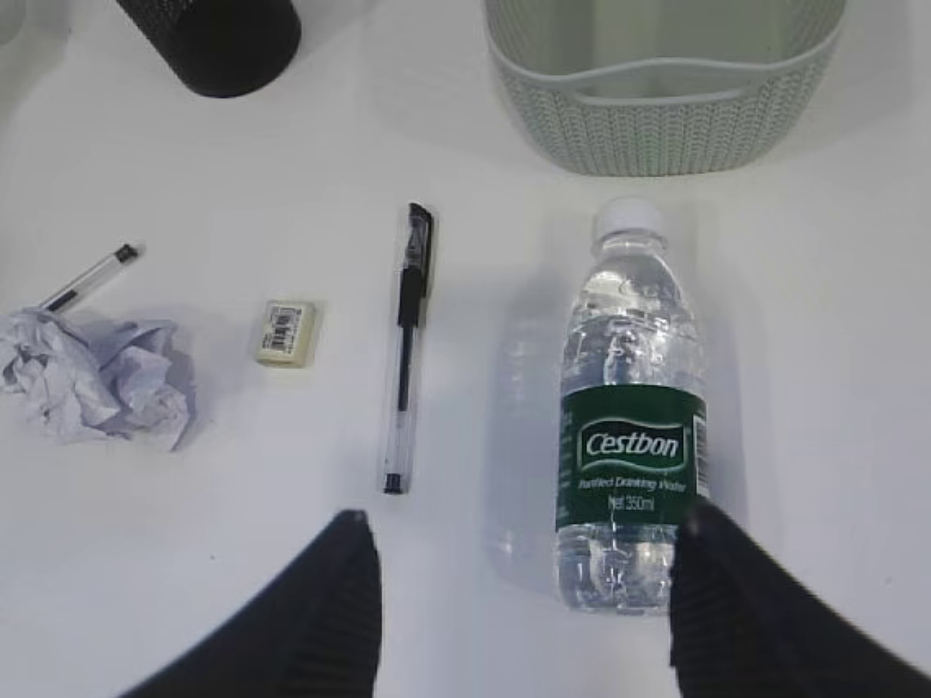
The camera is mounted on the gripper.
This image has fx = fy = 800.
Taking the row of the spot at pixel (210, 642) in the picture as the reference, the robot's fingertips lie above it.
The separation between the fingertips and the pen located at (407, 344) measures 11.0 inches.
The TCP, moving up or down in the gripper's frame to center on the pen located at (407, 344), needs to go 3.2 inches down.
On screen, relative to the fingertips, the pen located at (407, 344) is higher.
